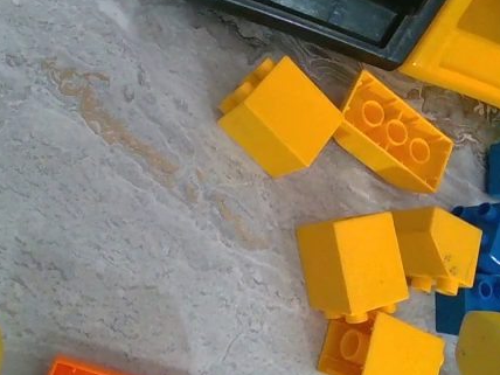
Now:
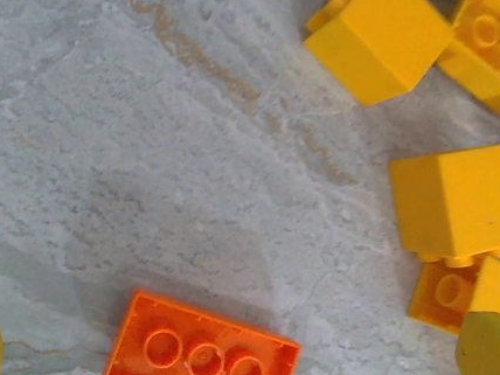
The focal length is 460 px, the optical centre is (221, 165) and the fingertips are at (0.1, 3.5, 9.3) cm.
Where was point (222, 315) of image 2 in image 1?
out of view
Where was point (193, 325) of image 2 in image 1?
out of view
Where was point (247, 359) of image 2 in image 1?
out of view
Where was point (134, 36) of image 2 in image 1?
[62, 116]
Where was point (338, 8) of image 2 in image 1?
[244, 95]
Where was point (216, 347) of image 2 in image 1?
out of view
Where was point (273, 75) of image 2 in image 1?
[190, 151]
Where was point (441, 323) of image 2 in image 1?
out of view
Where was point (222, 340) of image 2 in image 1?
out of view
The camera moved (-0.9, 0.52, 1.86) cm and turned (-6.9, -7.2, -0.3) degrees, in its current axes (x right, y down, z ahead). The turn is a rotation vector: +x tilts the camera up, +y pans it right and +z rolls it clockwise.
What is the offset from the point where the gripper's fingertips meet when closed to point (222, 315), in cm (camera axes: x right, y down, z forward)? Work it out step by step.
Same point in image 1: out of view, so can't triangulate
Depth by eye ≈ 17.3 cm
Right of the camera = (x - centre x) · depth / focal length = (222 - 221) · 17.3 / 460 = 0.0 cm
Down from the camera = (y - centre y) · depth / focal length = (315 - 165) · 17.3 / 460 = 5.6 cm
Offset = (right, down, depth) - fingertips = (0.0, 5.6, 17.3) - (0.1, 3.5, 9.3) = (-0.1, 2.1, 8.0) cm
Between the fingers? no
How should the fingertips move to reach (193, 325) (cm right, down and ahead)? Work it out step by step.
Same point in image 1: out of view, so can't triangulate
Depth by eye ≈ 16.3 cm
Right of the camera = (x - centre x) · depth / focal length = (193 - 221) · 16.3 / 460 = -1.0 cm
Down from the camera = (y - centre y) · depth / focal length = (325 - 165) · 16.3 / 460 = 5.7 cm
Offset = (right, down, depth) - fingertips = (-1.0, 5.7, 16.3) - (0.1, 3.5, 9.3) = (-1.1, 2.2, 7.0) cm
Between the fingers? no
